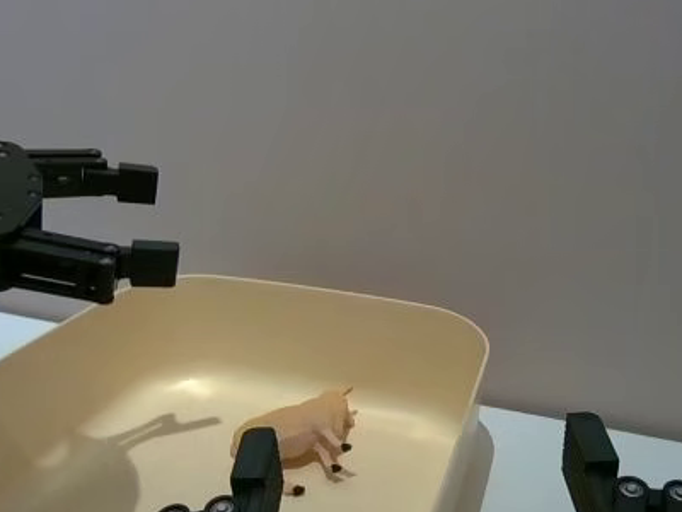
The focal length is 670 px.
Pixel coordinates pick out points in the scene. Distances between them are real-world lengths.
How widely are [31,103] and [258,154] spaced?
0.183m

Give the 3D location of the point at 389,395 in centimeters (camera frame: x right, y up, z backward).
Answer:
(3.3, -9.3, -44.1)

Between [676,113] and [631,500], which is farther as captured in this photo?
[676,113]

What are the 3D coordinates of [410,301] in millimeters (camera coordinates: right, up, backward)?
(47, -31, -455)

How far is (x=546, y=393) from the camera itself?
1.438 ft

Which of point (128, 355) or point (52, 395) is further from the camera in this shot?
point (128, 355)

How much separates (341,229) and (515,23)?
0.558ft

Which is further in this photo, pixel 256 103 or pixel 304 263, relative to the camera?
pixel 304 263

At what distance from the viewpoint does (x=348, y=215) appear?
44.9cm

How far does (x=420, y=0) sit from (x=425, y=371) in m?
0.221

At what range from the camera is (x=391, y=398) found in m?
0.441

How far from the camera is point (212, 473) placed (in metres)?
0.398

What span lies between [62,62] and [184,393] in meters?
0.244

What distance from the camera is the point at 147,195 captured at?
0.352 m

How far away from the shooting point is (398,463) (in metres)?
0.397

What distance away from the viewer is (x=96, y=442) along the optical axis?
42.4 centimetres

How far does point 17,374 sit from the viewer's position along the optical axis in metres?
0.383

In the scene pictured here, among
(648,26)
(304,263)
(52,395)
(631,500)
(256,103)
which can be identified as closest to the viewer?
(631,500)

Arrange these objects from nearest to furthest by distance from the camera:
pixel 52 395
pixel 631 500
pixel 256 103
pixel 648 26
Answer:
1. pixel 631 500
2. pixel 648 26
3. pixel 52 395
4. pixel 256 103

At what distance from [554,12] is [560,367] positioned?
8.56 inches

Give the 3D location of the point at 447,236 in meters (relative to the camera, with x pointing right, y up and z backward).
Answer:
(0.068, 0.012, -0.426)

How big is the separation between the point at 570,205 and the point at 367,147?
0.425ft

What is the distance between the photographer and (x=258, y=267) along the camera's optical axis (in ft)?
1.623
